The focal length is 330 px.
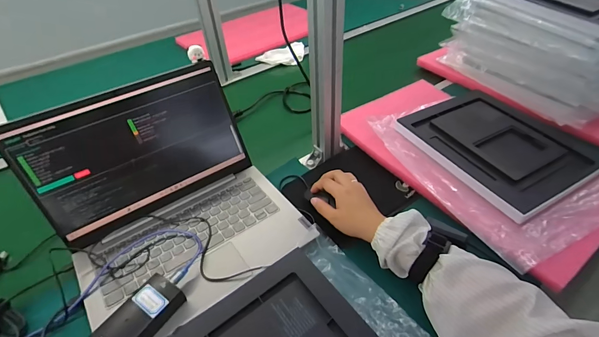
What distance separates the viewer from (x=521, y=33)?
701mm

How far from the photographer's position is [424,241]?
1.458 ft

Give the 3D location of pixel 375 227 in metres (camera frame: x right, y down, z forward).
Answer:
(0.113, 0.087, 0.486)

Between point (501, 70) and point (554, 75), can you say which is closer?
point (554, 75)

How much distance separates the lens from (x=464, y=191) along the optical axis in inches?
21.89

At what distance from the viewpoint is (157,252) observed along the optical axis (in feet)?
1.71

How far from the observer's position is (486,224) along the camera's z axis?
49.9 centimetres

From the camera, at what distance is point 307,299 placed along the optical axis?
43.3 cm

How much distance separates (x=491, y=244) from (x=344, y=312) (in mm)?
246

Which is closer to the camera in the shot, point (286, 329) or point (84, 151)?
point (286, 329)

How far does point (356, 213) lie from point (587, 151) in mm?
398

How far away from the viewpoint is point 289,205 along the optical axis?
0.58m

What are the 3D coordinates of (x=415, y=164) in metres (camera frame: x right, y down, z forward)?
(0.215, -0.007, 0.607)

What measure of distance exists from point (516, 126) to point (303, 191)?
0.43 meters

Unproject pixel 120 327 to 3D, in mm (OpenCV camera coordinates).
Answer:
(-216, 192, 409)

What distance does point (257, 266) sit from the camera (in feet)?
1.60

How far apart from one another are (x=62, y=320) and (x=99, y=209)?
0.535 feet

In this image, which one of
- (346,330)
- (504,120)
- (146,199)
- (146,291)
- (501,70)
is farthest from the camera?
(501,70)

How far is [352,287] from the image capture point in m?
0.47

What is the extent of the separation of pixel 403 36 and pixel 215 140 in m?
0.83

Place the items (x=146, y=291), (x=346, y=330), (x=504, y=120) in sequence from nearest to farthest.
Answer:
(x=346, y=330)
(x=146, y=291)
(x=504, y=120)

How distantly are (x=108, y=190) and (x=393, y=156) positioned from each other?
494mm

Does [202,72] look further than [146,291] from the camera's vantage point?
Yes
